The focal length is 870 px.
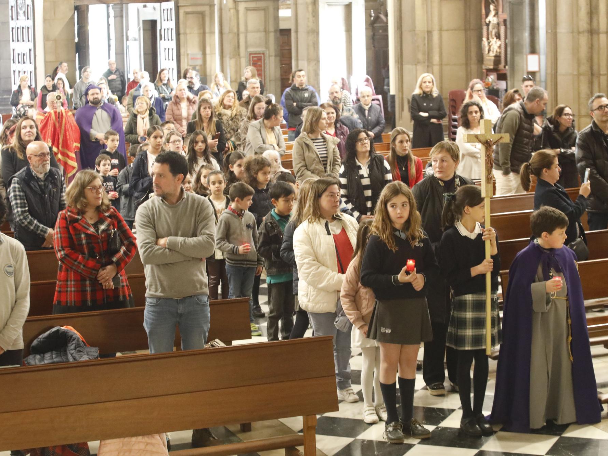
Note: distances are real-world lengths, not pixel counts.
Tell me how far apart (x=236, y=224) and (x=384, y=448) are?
267cm

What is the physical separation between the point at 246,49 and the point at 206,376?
76.3 ft

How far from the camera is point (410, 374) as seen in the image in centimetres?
511

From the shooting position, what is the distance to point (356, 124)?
37.6 ft

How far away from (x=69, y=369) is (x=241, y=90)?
1511 cm

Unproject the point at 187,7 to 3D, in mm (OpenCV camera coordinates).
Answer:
(-3653, -6909, 27301)

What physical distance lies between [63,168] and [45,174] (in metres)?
3.81

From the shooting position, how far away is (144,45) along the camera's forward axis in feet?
104

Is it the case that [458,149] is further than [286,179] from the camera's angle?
No

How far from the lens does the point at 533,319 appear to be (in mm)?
5215

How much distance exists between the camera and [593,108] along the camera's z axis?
817 cm

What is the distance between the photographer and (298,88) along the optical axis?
13.9 meters

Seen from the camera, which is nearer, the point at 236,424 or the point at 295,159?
the point at 236,424

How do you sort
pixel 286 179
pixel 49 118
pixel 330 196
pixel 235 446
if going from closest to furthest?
pixel 235 446 → pixel 330 196 → pixel 286 179 → pixel 49 118

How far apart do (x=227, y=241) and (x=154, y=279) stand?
216cm

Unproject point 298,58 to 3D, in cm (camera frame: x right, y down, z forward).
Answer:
(-14, -442, 2269)

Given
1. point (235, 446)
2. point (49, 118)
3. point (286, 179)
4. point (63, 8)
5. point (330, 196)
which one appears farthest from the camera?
point (63, 8)

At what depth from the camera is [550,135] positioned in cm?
959

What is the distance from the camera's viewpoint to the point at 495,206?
8.56 m

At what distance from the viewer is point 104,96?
554 inches

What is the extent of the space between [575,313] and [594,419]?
0.66 meters

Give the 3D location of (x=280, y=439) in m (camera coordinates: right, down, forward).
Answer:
(-0.13, 1.18, 4.87)
